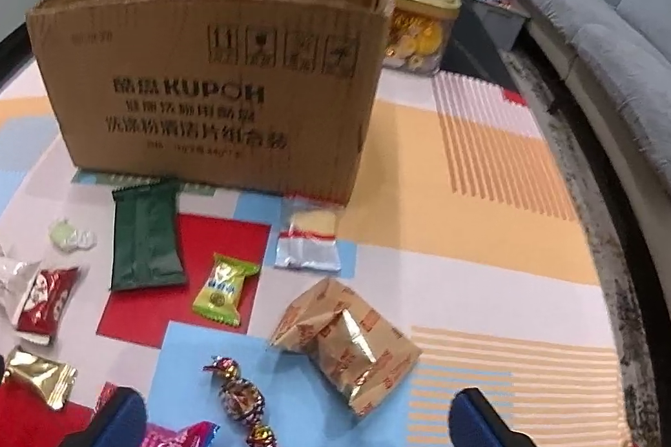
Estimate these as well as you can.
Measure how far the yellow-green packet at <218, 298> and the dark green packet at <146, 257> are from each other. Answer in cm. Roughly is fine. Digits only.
6
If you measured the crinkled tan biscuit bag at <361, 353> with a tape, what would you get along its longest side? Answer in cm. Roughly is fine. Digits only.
8
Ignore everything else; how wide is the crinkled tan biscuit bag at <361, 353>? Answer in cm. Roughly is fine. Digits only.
4
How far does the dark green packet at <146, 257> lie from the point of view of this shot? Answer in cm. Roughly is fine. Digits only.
26
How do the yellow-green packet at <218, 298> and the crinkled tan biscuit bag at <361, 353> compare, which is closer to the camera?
crinkled tan biscuit bag
